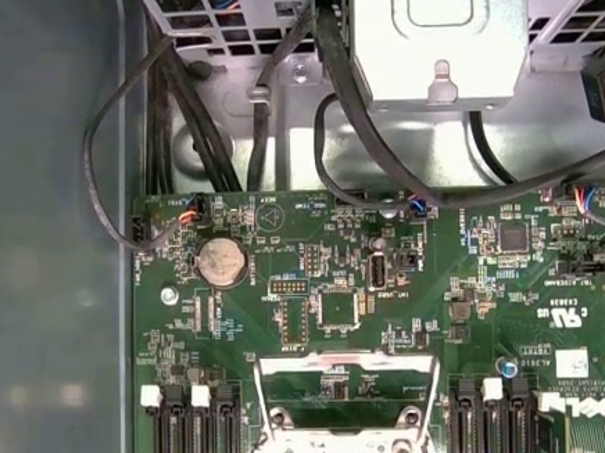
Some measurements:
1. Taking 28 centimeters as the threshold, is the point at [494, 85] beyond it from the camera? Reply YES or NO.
NO
